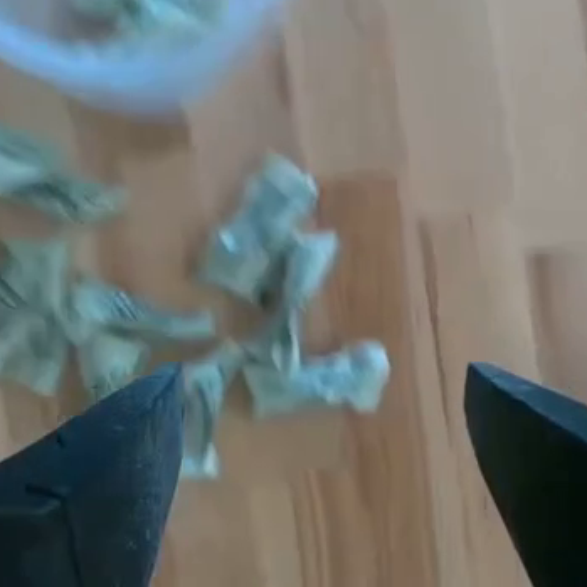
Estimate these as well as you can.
L/R of the round plastic cup w.r.t. gripper: left
the round plastic cup forward separation from the jaw tips along the approach axis (centimetres): 13.3
vertical TCP jog to the round plastic cup in wrist frame (centimetres): up: 7.9
